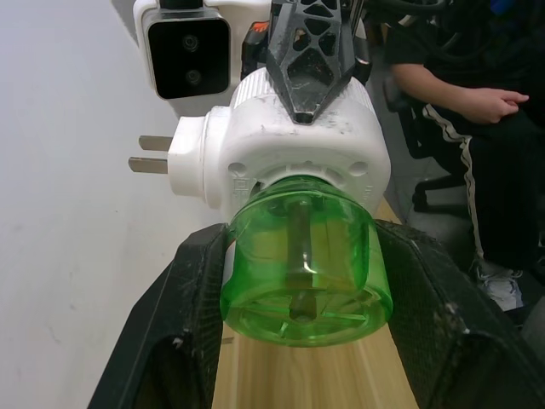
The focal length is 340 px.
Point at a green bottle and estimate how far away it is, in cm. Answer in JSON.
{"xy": [305, 283], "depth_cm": 6.7}
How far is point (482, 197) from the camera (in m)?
0.903
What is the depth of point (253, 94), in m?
0.100
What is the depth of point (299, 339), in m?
0.088
